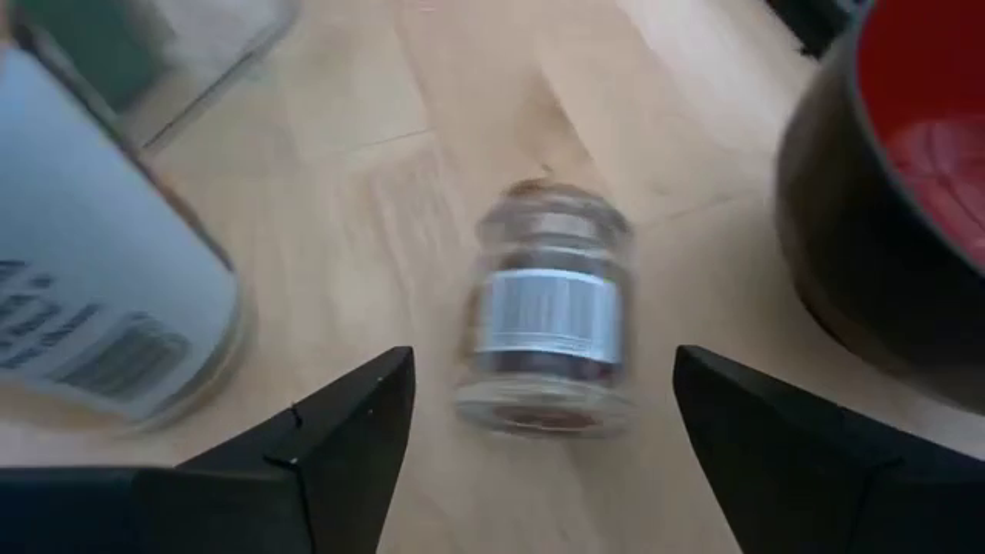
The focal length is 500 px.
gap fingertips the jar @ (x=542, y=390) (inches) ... 0.2
